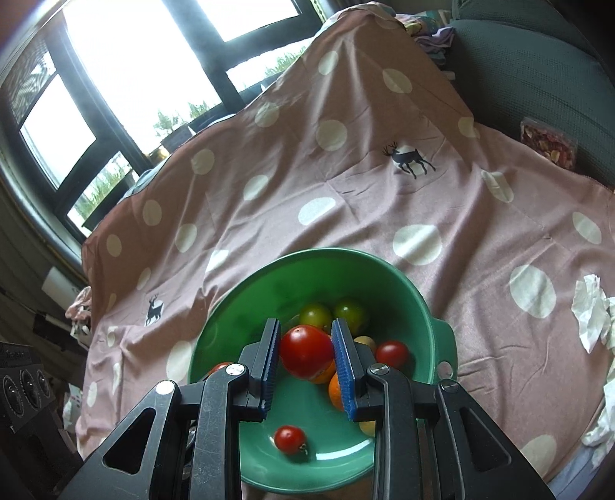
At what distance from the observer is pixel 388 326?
0.201m

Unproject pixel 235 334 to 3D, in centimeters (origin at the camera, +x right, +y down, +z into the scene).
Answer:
(-7.6, 7.5, 23.7)

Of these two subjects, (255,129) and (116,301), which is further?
(116,301)

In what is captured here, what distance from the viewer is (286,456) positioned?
0.158 m

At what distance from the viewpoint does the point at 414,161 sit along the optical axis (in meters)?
0.360

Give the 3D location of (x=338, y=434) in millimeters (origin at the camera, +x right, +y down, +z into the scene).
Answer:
(27, 149, 167)

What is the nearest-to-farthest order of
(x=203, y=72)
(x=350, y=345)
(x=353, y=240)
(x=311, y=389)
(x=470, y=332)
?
1. (x=350, y=345)
2. (x=470, y=332)
3. (x=311, y=389)
4. (x=353, y=240)
5. (x=203, y=72)

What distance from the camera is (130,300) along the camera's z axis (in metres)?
0.504

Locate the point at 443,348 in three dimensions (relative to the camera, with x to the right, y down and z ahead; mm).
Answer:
(83, 52, 120)

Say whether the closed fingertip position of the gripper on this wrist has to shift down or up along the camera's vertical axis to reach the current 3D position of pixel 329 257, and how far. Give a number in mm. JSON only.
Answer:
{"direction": "up", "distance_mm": 42}

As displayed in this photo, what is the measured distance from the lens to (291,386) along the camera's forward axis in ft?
0.713

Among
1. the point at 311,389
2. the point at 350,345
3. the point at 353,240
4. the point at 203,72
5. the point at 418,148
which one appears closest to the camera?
the point at 350,345

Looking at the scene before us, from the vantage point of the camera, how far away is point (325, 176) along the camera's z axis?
0.437m

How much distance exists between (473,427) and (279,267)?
0.687 ft

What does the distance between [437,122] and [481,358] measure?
1.364 feet

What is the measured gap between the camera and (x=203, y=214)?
0.500 m

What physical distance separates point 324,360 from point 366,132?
1.408ft

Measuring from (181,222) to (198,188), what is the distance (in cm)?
9.2

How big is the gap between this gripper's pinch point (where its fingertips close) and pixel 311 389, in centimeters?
11.6

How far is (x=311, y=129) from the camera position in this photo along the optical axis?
1.478 ft

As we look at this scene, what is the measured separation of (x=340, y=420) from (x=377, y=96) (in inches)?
20.26

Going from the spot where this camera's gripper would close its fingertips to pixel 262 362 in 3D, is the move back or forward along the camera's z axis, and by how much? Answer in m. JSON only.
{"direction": "back", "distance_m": 0.045}

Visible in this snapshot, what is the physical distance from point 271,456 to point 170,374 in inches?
9.00

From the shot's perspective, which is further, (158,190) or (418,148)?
(158,190)

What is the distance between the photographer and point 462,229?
23.4 cm

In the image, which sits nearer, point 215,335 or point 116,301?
point 215,335

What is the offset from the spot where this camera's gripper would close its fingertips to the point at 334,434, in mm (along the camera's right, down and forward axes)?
(23, 114, 39)
